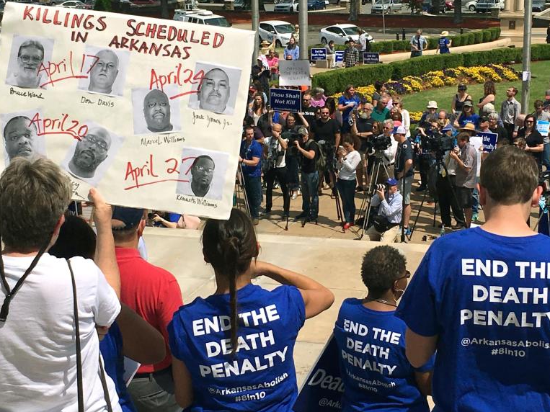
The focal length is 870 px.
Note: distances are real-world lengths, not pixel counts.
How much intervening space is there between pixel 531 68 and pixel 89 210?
96.5ft

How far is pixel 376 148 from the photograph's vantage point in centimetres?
1428

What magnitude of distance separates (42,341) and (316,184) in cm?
1176

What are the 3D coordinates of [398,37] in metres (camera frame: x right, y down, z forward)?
(6.91, -9.44, 48.53)

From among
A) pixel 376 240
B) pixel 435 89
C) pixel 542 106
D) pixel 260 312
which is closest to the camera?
pixel 260 312

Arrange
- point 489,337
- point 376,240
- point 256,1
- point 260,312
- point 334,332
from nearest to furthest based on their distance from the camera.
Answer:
point 489,337
point 260,312
point 334,332
point 376,240
point 256,1

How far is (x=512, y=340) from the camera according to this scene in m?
2.92

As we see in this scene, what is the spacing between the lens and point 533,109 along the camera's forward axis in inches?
961

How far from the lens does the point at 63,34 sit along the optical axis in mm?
4410

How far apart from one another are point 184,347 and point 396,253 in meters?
1.22

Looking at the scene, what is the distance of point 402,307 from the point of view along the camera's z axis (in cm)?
303

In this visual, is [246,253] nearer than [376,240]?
Yes

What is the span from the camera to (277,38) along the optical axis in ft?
149

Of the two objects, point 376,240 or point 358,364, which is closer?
point 358,364

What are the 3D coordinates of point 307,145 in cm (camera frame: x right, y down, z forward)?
(54, -102, 1450)

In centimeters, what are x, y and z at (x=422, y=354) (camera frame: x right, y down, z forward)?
(53, 53, 308)

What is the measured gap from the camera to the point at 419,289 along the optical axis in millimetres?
2967

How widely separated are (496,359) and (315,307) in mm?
987

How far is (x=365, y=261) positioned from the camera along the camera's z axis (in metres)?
4.14

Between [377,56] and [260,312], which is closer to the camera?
[260,312]

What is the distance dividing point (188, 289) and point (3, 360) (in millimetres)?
6366

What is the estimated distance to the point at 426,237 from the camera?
1366 cm

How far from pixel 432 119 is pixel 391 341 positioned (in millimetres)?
13067
